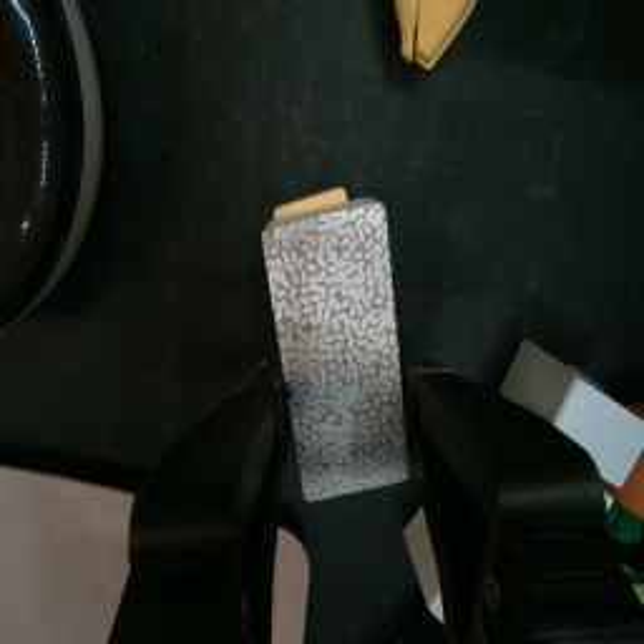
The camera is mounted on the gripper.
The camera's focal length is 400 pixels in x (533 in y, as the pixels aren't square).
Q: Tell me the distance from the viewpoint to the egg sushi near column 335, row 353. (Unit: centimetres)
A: 12.0 centimetres
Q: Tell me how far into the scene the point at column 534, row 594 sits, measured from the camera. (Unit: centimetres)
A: 6.6 centimetres
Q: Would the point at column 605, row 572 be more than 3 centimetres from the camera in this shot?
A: Yep
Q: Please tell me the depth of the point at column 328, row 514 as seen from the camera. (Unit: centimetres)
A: 18.5 centimetres
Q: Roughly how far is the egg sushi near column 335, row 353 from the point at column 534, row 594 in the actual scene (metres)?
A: 0.069 metres
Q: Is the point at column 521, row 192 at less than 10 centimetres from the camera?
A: Nope
